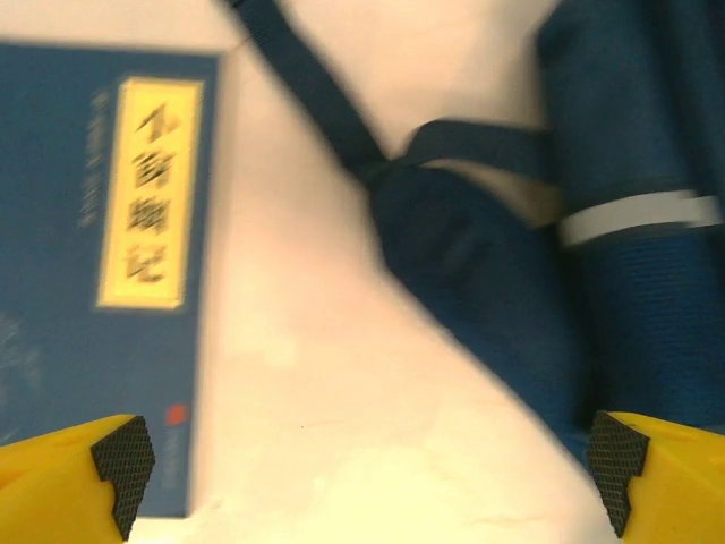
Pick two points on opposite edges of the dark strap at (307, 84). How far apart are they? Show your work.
Physical span ≈ 1.9 cm
Opposite edges: (294, 95), (326, 71)
Span in pixels = √((326 − 294)² + (95 − 71)²) = 40 px
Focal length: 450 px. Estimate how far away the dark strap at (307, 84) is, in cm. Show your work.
Distance from the camera = focal length × physical span / span in pixels = 450 × 1.9 / 40 = 21.4 cm
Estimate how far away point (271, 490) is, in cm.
17.9
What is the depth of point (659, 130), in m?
0.152
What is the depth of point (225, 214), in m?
0.190
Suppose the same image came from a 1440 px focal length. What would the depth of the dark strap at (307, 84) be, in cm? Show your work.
Distance from the camera = focal length × physical span / span in pixels = 1440 × 1.9 / 40 = 68.4 cm
